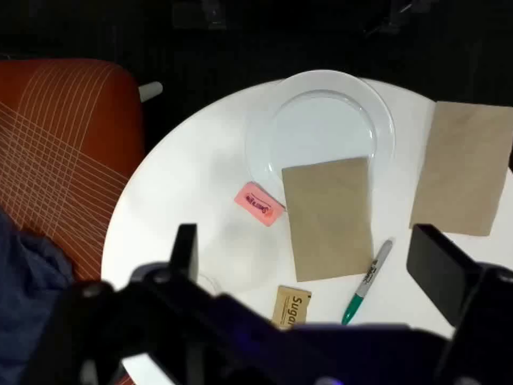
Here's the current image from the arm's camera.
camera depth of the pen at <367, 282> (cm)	53.1
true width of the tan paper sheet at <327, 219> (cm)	10.4
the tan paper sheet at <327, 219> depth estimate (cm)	51.6
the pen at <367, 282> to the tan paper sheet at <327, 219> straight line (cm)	10.5
